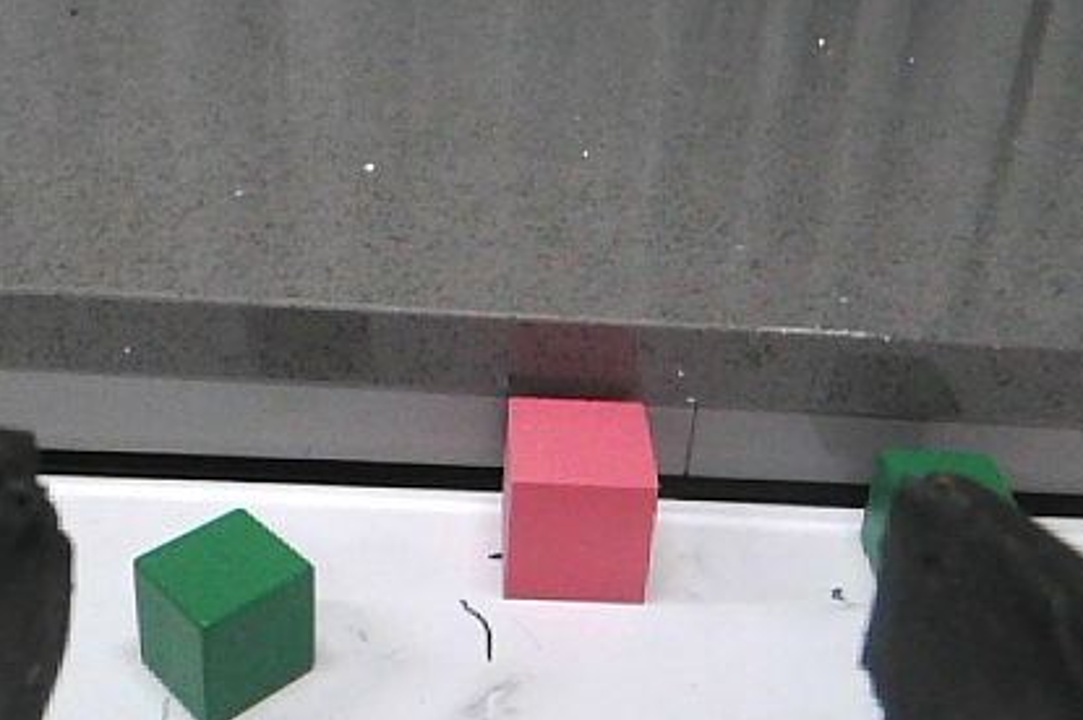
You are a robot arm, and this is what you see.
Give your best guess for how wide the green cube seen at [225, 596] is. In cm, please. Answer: 7.2 cm
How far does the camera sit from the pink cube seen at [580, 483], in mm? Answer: 507 mm
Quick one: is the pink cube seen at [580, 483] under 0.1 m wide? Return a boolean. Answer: True
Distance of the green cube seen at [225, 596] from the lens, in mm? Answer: 453 mm
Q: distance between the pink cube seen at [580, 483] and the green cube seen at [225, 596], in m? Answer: 0.143 m
